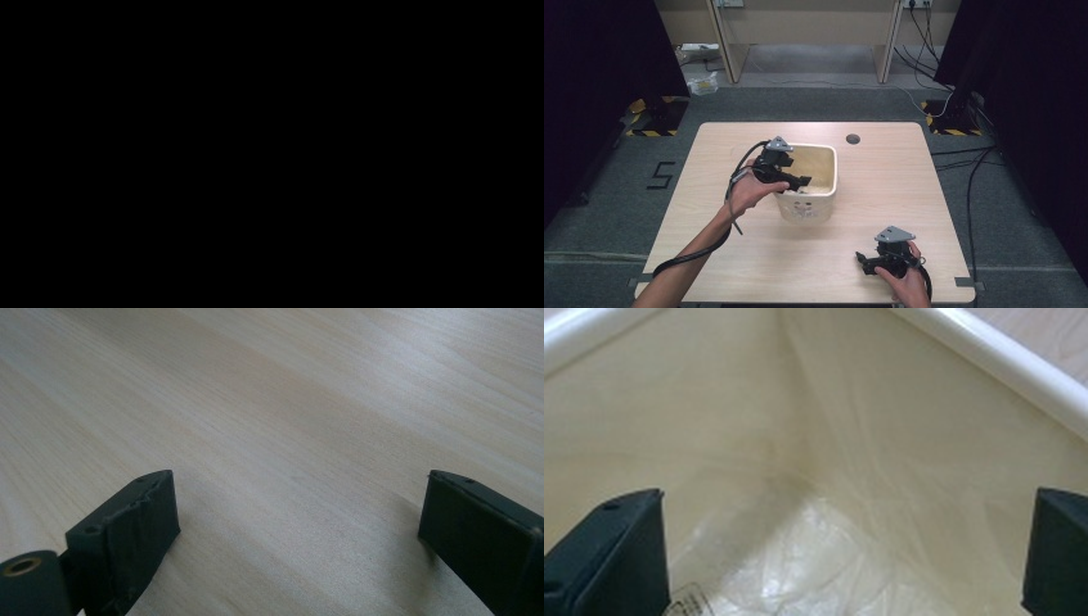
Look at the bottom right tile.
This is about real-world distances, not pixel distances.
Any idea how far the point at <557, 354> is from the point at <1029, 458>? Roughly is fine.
About 14 cm
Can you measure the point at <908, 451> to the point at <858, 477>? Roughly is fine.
About 4 cm
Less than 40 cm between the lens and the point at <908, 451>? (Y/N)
Y
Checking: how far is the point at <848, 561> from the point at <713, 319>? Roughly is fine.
About 14 cm
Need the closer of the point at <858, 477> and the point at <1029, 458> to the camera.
The point at <1029, 458>
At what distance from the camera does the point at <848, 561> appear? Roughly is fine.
About 26 cm
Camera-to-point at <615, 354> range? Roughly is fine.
About 15 cm
